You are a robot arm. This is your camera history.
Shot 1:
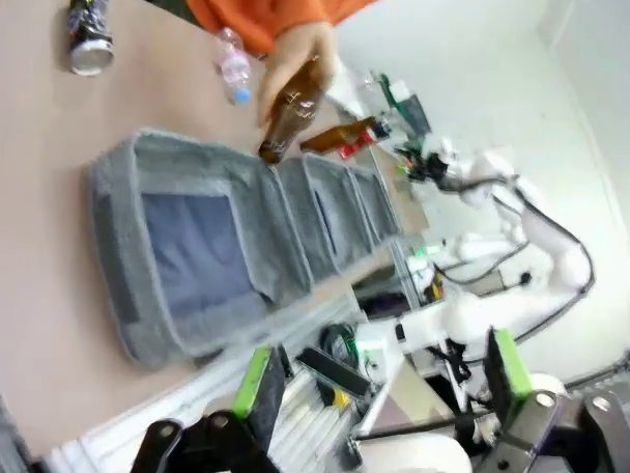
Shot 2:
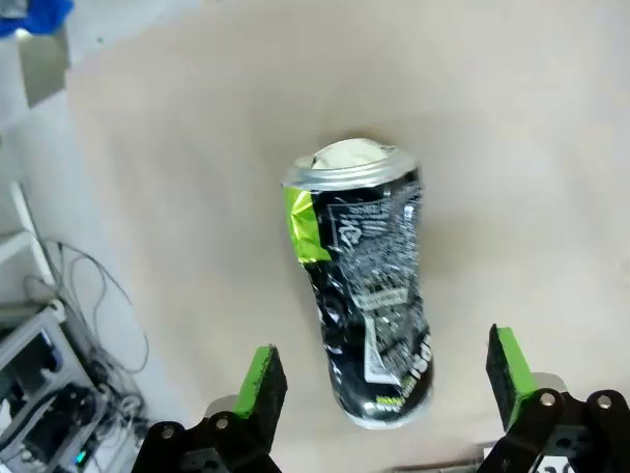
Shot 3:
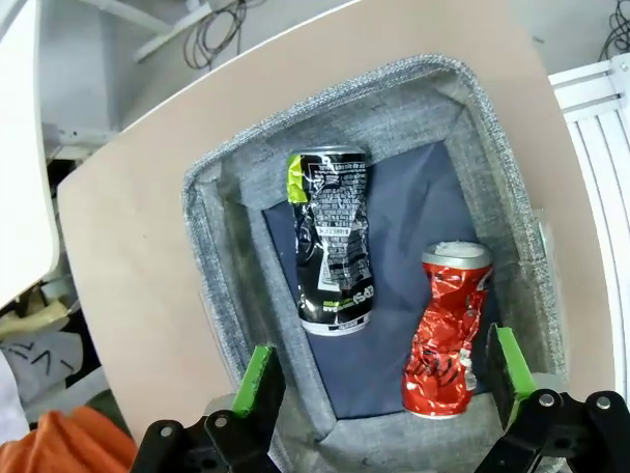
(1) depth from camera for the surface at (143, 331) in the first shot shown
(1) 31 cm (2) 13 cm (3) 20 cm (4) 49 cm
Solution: 1
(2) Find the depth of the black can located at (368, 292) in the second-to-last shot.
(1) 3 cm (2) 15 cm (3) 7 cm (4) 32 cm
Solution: 2
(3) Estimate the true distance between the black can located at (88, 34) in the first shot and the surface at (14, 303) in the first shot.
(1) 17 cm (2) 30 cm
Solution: 2
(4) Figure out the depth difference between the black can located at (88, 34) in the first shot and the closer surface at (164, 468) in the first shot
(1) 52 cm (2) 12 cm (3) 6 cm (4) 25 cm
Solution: 4
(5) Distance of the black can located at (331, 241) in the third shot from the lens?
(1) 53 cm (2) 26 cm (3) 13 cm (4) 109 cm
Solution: 2
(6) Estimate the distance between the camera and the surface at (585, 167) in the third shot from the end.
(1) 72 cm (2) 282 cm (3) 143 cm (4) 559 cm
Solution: 2
